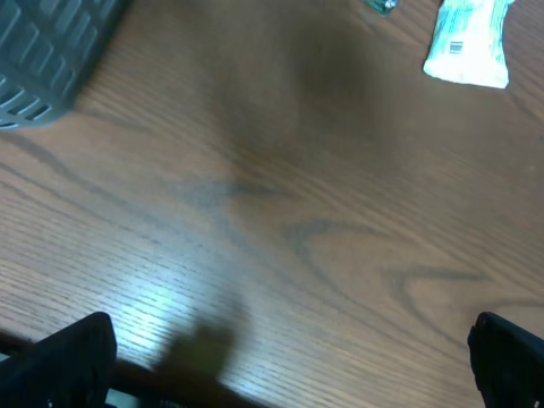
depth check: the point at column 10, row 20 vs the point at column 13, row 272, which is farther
The point at column 13, row 272.
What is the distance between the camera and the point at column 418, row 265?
Approx. 36.2 cm.
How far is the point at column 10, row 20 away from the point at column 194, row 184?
Approx. 17.2 cm.
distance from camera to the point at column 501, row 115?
Approx. 38.5 cm.
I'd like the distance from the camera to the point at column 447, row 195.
Approx. 37.0 cm.
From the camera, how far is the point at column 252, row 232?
Approx. 33.6 cm.
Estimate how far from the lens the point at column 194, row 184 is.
Approx. 33.0 cm.
